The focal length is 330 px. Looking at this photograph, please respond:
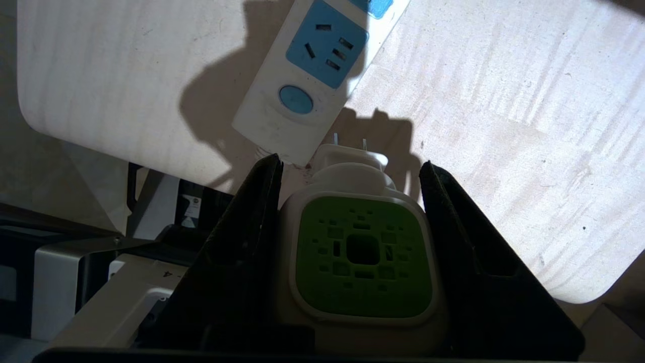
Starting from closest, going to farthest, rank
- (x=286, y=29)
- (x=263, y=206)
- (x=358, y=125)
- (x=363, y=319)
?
(x=363, y=319) → (x=263, y=206) → (x=286, y=29) → (x=358, y=125)

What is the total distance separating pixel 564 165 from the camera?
23.3 cm

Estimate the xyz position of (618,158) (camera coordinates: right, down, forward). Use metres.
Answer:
(0.211, -0.016, 0.230)

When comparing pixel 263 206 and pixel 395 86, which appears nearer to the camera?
pixel 263 206

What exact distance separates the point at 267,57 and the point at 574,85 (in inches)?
7.93

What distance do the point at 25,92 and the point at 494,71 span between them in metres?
0.32

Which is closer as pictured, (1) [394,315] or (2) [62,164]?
(1) [394,315]

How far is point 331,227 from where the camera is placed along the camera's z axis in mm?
85

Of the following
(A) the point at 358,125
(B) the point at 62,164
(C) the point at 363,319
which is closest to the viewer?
(C) the point at 363,319

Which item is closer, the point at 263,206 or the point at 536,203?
the point at 263,206

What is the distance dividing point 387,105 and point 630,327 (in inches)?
60.68

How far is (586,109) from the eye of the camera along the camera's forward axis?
0.718ft

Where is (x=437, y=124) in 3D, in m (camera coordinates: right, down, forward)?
(0.079, -0.040, 0.226)

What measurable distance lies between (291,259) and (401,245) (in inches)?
1.12

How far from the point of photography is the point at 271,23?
0.20 meters

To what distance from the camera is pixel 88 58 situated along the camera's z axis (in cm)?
21.2

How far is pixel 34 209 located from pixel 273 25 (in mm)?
1414

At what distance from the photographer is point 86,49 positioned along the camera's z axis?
0.21 m

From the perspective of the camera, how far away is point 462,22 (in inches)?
8.01

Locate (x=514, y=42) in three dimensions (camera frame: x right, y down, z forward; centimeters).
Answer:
(12.2, -8.8, 20.6)

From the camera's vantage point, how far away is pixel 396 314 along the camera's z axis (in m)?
0.07

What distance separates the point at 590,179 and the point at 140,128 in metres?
0.33

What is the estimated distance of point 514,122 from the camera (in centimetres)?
22.4
